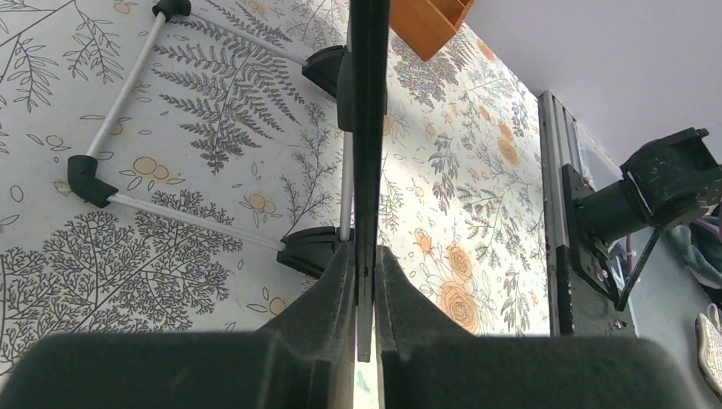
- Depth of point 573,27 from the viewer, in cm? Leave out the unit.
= 66.3
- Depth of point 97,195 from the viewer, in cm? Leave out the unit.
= 18.9
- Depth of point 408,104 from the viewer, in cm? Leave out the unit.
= 41.0
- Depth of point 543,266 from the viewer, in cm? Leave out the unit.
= 42.0
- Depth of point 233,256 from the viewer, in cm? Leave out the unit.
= 22.0
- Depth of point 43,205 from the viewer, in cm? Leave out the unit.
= 17.8
